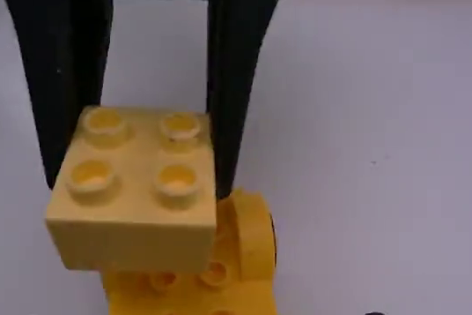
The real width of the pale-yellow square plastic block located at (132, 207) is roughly 3 cm.
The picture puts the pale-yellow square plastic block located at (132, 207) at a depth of 7 cm.
